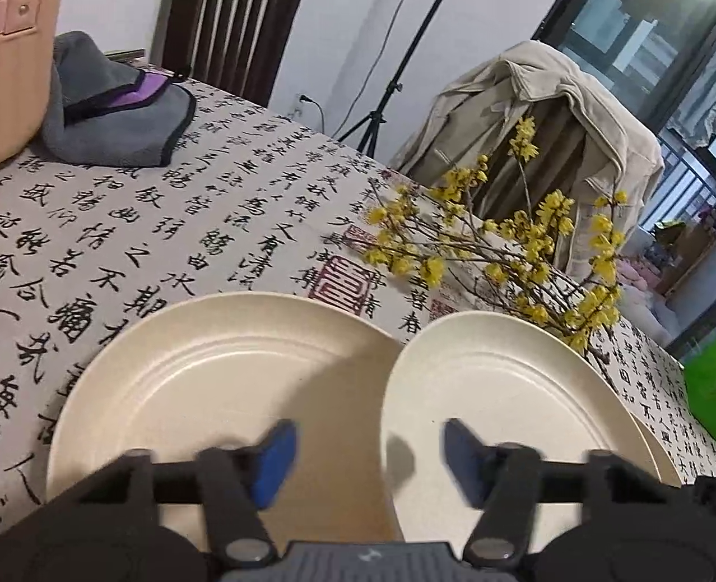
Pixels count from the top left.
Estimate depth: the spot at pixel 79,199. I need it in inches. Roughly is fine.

around 10 in

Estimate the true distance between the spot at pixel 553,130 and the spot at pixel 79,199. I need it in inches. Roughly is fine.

around 41 in

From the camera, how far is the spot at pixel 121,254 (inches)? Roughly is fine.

around 9 in

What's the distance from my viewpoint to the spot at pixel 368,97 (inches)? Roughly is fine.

around 60 in

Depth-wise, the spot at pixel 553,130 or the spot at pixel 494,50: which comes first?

the spot at pixel 553,130

